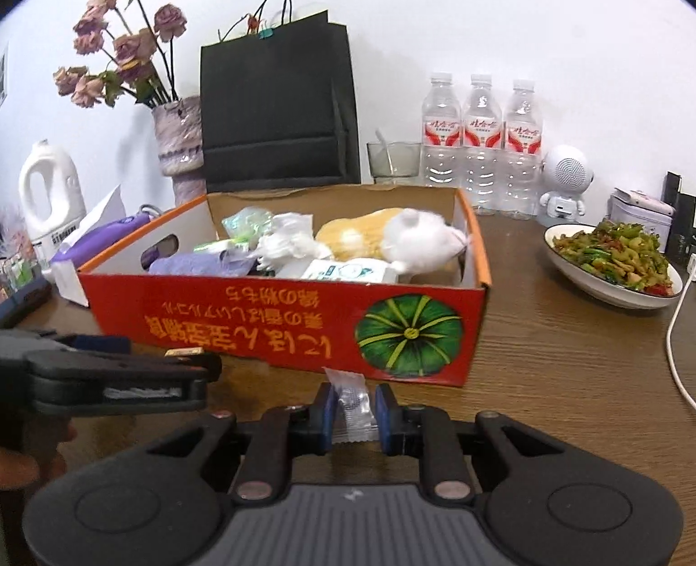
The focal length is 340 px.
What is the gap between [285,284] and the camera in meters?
0.184

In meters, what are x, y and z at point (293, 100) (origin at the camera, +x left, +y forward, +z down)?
(0.083, 0.454, -0.278)

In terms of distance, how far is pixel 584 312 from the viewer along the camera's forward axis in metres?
0.254

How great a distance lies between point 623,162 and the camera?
406mm

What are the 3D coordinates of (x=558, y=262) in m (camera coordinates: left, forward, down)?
(-0.207, 0.287, -0.025)

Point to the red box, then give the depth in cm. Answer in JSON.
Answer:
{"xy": [281, 330], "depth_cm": 20.3}

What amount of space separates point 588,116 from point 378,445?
1.893 feet

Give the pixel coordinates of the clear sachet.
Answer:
(352,400)

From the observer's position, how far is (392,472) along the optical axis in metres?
0.148

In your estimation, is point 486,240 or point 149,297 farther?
point 486,240

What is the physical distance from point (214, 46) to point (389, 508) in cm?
64.6

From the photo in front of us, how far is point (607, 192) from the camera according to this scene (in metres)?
0.444

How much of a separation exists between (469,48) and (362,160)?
279 mm

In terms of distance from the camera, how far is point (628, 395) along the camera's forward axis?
164mm

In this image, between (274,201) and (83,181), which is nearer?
(274,201)

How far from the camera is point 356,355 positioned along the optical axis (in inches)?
7.84

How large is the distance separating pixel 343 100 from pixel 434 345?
1.408 ft

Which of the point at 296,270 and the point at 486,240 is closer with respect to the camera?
the point at 296,270

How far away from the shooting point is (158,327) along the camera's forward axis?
236 millimetres
